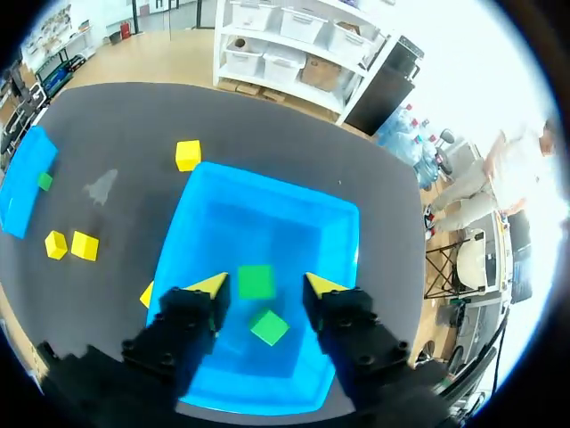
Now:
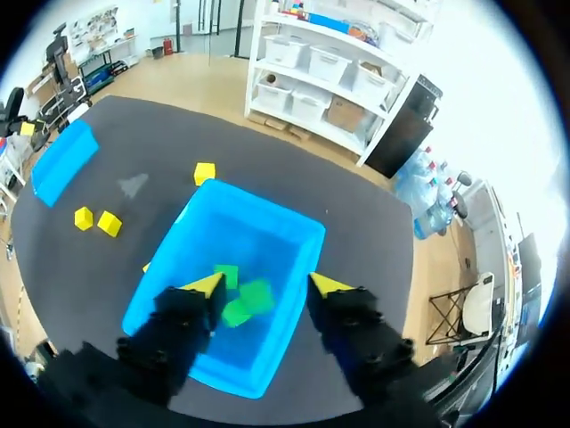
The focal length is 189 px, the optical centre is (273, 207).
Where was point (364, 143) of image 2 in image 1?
[342, 101]
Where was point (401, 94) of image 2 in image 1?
[380, 52]
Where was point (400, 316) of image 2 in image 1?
[419, 285]
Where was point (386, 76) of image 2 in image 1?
[364, 35]
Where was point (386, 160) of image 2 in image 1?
[367, 118]
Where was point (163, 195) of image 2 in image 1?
[141, 192]
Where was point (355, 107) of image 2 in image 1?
[332, 66]
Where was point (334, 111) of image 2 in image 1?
[309, 71]
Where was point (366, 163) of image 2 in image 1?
[346, 121]
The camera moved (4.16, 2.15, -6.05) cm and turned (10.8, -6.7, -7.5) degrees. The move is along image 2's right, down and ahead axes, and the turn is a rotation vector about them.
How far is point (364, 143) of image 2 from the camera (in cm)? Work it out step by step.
Same point in image 1: (342, 101)
Lens distortion: too large to triangulate
Estimated depth ≈ 141.6 cm
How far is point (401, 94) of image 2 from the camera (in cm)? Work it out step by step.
Same point in image 1: (380, 52)
Lens distortion: too large to triangulate
Estimated depth ≈ 85.9 cm
